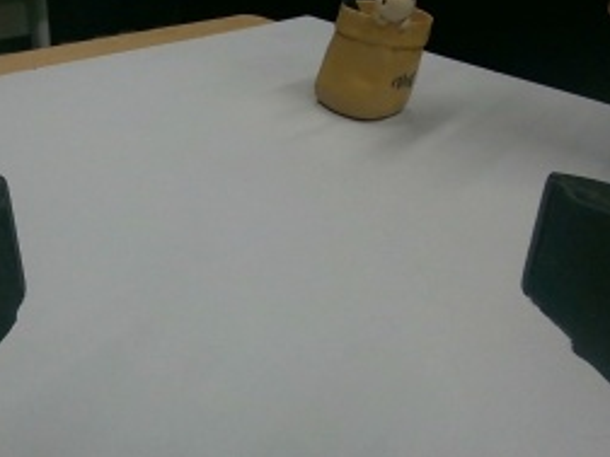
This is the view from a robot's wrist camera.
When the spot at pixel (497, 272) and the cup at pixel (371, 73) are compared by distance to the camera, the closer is the spot at pixel (497, 272).
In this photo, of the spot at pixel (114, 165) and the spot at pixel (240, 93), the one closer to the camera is the spot at pixel (114, 165).
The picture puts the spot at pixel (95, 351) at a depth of 19.6 cm.
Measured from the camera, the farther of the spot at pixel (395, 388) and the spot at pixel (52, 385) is the spot at pixel (395, 388).
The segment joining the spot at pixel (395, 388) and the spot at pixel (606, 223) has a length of 14.9 cm.
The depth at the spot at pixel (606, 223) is 8.0 cm.
